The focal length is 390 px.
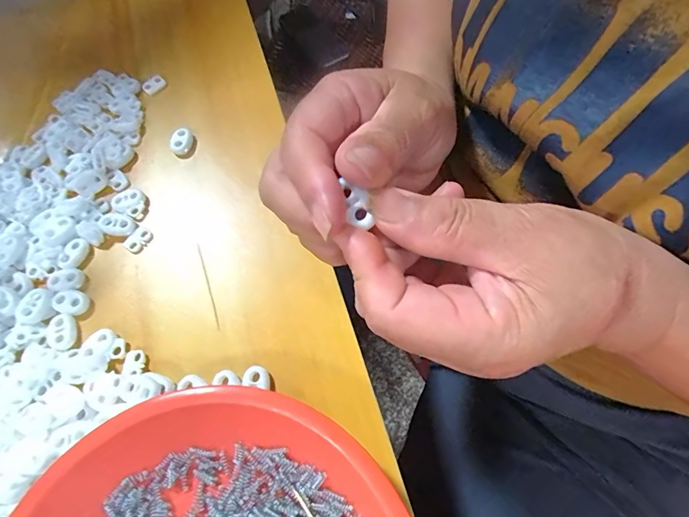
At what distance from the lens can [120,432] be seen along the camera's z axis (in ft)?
0.62

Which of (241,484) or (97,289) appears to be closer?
(241,484)

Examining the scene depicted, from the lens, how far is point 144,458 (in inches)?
7.68

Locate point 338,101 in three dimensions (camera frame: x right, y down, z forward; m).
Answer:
(-0.002, -0.063, 0.157)

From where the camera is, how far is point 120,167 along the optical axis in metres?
0.29

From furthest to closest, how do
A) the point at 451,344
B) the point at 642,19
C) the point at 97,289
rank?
1. the point at 97,289
2. the point at 642,19
3. the point at 451,344

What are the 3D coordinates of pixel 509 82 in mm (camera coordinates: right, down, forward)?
(79, -84, 186)

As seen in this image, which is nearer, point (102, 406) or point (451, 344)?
point (451, 344)

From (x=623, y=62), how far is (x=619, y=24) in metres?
0.01

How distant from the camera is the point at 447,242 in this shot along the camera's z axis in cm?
13.4

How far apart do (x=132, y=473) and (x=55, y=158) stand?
23.5 cm

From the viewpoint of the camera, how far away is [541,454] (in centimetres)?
26.6

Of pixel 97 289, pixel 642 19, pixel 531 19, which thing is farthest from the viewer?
pixel 97 289

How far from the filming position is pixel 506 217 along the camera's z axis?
5.25 inches

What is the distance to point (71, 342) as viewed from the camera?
9.18 inches

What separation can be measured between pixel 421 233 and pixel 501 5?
13.0cm

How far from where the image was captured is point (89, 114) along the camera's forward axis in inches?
12.02

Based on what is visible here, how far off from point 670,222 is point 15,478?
315 mm

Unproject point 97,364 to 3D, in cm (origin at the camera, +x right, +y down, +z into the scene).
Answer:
(-14.2, 6.1, 22.4)

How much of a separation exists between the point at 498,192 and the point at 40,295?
0.28m

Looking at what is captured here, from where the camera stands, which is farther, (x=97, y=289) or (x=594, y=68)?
(x=97, y=289)

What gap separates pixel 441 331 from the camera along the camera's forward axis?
0.12 metres

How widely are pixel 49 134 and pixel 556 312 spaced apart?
0.36m
